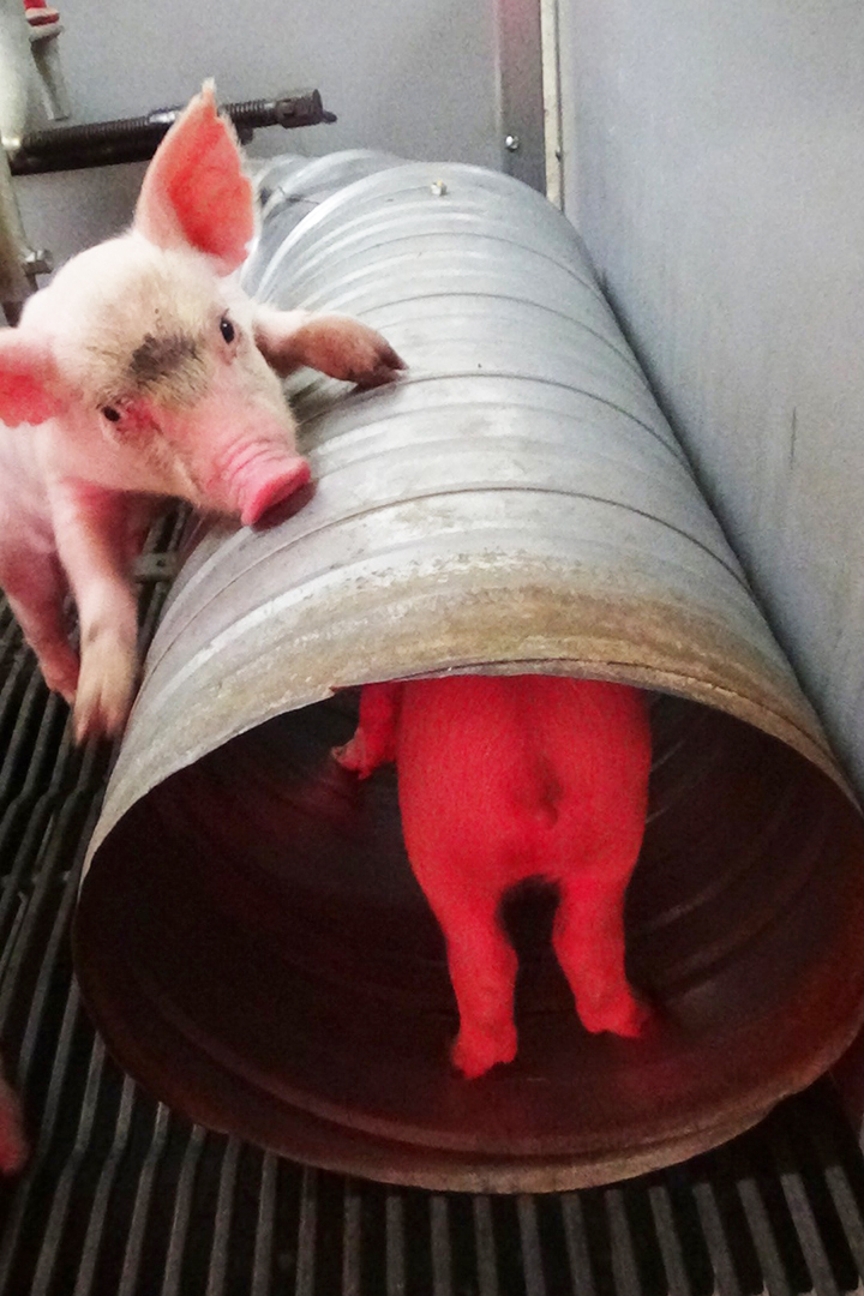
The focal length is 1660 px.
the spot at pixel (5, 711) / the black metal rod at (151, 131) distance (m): 0.47
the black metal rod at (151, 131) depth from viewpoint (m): 1.30
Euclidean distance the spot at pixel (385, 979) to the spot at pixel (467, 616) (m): 0.31
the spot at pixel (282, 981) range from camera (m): 0.89
